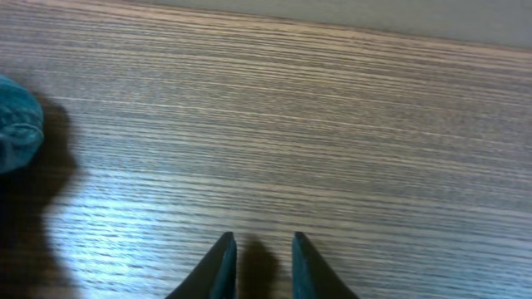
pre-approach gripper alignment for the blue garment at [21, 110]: Left by 101 millimeters and up by 38 millimeters.
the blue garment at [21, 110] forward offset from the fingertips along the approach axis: 36 millimeters.
